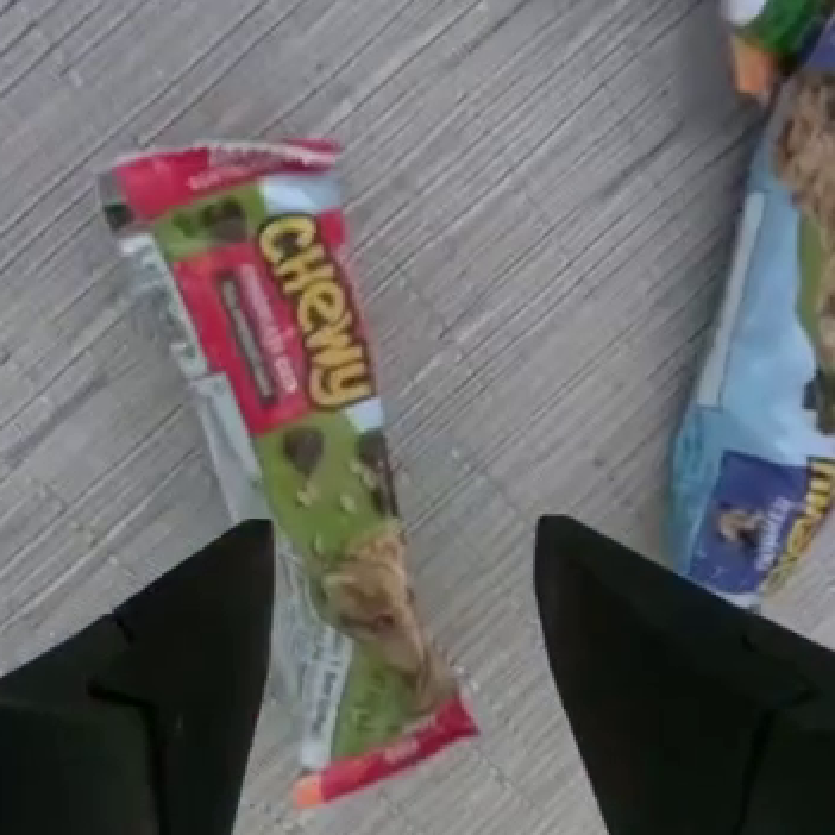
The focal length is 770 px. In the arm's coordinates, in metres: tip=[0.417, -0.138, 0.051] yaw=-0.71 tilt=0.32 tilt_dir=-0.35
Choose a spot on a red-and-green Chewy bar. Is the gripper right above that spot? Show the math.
Red-and-green Chewy bar: pixel (286, 415)
Spot straight below the gripper: (337, 479)
Offset right in the image: about -0.010 m
Offset up in the image: about 0.013 m
Image right, in the arm's axes = (cos(yaw), sin(yaw)) = (cos(-0.71), sin(-0.71)) = (0.758, -0.652)
Image up, in the arm's axes = (-sin(yaw), cos(yaw)) = (0.652, 0.758)
Move = offset right * image right + offset up * image up = -0.010 * (0.758, -0.652) + 0.013 * (0.652, 0.758) = (0.001, 0.016) m
Target = tip + move = (0.417, -0.138) + (0.001, 0.016) = (0.418, -0.122) m
Length of the move = sqrt(0.001^2 + 0.016^2) = 0.016 m
Lined up (within 0.02 m)? 0.016 < 0.02, so yes
